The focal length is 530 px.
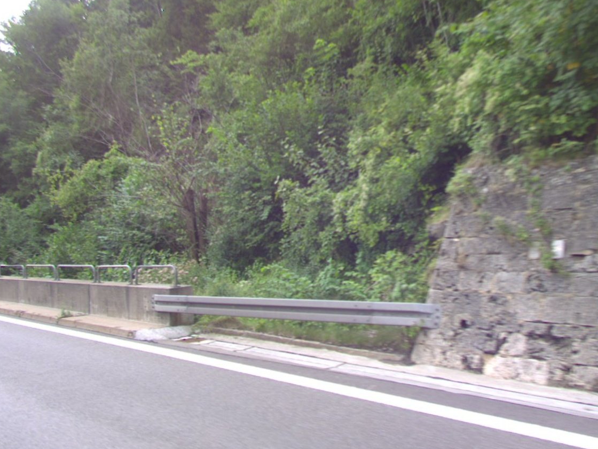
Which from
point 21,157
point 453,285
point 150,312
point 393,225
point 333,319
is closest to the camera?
point 453,285

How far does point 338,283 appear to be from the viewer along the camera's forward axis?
33.9ft

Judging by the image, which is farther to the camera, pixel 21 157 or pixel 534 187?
pixel 21 157

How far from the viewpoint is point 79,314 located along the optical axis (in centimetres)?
1330

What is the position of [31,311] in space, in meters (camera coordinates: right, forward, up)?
(-7.01, 14.79, -2.25)

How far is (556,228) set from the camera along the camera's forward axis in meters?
5.94

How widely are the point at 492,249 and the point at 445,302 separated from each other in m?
0.88

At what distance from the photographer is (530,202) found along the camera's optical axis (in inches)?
247

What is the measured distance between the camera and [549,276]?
584 centimetres

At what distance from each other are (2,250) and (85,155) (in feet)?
31.1

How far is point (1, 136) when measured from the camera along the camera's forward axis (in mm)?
44434

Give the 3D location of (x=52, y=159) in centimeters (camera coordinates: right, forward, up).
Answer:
(-1679, 3874, 426)

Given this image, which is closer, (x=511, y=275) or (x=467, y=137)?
(x=511, y=275)

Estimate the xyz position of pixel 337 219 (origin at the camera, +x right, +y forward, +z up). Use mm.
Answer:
(817, 11026, 98)

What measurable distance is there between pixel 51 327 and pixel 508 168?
34.2ft

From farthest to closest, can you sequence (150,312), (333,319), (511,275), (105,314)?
1. (105,314)
2. (150,312)
3. (333,319)
4. (511,275)

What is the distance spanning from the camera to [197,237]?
1807 centimetres

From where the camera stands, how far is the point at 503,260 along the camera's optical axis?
6.28 metres

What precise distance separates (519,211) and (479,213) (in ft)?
1.83

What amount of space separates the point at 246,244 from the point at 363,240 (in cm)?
553

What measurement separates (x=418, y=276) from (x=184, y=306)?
429cm

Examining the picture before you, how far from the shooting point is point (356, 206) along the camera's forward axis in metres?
10.7

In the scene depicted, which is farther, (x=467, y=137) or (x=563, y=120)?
(x=467, y=137)
